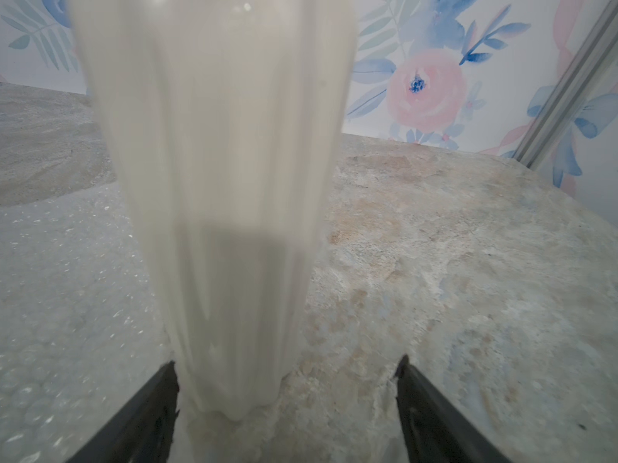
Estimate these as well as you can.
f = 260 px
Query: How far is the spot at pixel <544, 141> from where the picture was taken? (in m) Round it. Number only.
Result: 0.50
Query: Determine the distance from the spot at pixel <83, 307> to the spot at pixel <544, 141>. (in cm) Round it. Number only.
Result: 70
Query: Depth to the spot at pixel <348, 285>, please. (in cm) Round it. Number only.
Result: 20
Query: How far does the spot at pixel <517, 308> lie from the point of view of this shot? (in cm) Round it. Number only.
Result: 21
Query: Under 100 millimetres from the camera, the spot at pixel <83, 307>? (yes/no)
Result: no
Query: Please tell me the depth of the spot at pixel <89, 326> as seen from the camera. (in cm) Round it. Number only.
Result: 15
